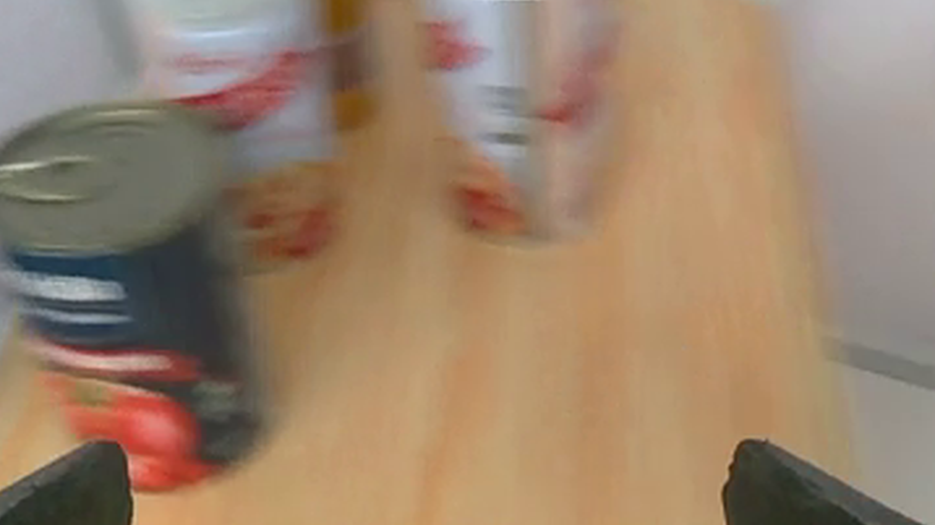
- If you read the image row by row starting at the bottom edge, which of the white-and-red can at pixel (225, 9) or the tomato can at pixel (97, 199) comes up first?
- the tomato can
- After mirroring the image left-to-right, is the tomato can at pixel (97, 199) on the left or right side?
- right
